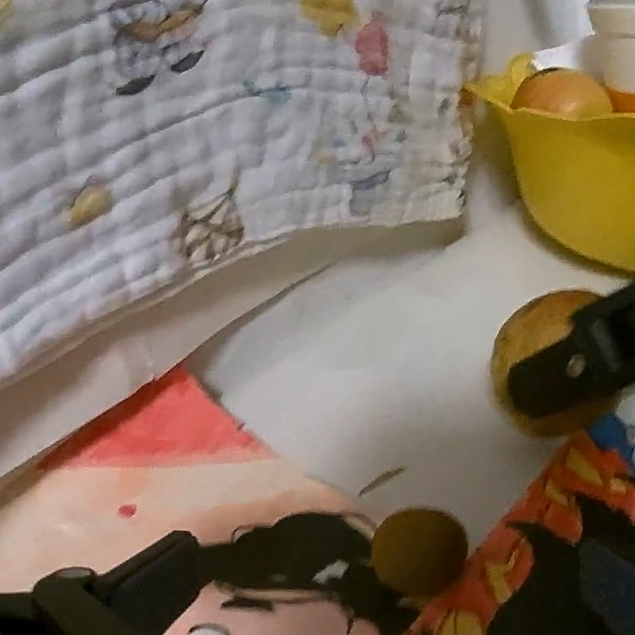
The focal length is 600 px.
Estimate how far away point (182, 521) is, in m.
0.216
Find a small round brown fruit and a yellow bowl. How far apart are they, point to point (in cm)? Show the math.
Small round brown fruit: at (417, 548), depth ≈ 17.4 cm
Yellow bowl: at (634, 193), depth ≈ 25.6 cm
Offset in the image plane ≈ 17.6 cm
Depth offset = 25.6 − 17.4 = 8.2 cm
Straight-line distance = √(offset in the image plane² + depth offset²) = √(17.6² + 8.2²) = 19.4 cm
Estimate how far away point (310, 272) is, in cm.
29.5
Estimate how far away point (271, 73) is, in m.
0.208
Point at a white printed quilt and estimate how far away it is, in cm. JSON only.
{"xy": [42, 75], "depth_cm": 14.9}
